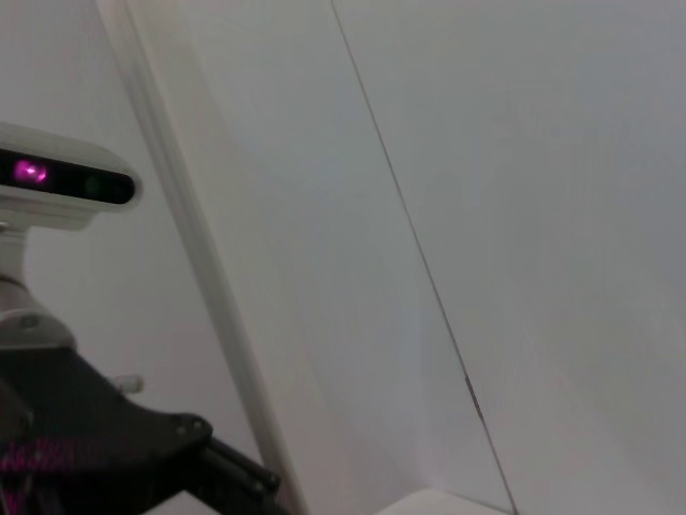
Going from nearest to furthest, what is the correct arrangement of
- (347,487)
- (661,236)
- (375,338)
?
(661,236)
(375,338)
(347,487)

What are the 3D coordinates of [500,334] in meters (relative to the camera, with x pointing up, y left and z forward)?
(-0.065, -0.131, 0.569)

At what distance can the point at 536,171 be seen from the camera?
46.7 cm

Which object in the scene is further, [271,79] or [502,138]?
[271,79]

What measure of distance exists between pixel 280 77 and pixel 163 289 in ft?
2.104

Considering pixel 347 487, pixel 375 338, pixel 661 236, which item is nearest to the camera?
pixel 661 236

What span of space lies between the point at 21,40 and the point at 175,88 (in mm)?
359

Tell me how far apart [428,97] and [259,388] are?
0.858 m

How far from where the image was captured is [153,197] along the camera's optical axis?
128.2 centimetres

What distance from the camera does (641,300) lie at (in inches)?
16.81

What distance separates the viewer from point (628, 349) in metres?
0.450

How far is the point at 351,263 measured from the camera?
2.548ft

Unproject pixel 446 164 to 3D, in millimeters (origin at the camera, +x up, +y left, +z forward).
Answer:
(81, -82, 552)

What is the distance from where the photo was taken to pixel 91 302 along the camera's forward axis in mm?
1237

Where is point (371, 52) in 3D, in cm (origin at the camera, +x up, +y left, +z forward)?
(18.9, -1.9, 59.0)

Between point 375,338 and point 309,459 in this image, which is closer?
point 375,338

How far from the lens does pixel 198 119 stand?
107.6cm

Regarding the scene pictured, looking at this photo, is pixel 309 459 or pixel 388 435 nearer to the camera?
pixel 388 435

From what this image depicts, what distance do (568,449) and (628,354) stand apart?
13.0 centimetres

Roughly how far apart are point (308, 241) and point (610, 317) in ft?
1.566

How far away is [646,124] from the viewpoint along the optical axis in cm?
38.0

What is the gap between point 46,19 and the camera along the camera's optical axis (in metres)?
1.255

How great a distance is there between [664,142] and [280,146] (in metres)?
0.539
